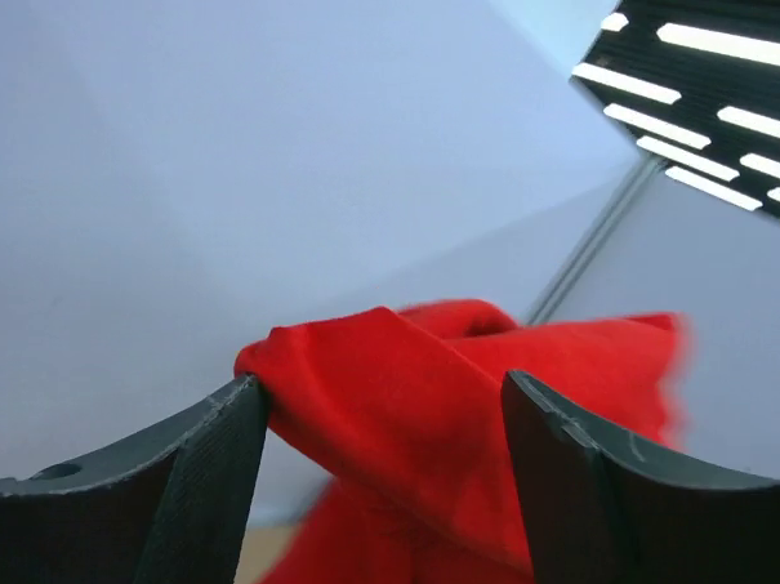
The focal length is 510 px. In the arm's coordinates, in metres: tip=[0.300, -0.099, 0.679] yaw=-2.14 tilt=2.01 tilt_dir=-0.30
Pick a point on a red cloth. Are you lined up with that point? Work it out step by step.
Red cloth: pixel (387, 396)
Where the gripper would land if lowered vertically: (389, 374)
Gap right in the picture ≈ 0.000 m
Gap up in the picture ≈ -0.013 m
Picture right, in the arm's axes = (cos(yaw), sin(yaw)) = (cos(-2.14), sin(-2.14)) = (-0.539, -0.842)
Picture up, in the arm's axes = (-sin(yaw), cos(yaw)) = (0.842, -0.539)
Move = gap right × picture right + gap up × picture up = 0.000 × (-0.539, -0.842) + (-0.013) × (0.842, -0.539) = (-0.011, 0.007) m
New position = tip + move = (0.300, -0.099) + (-0.011, 0.007) = (0.289, -0.092) m
Length of the move = √((-0.011)² + 0.007²) = 0.013 m
Lined up (within 0.02 m)? 0.013 < 0.02, so yes
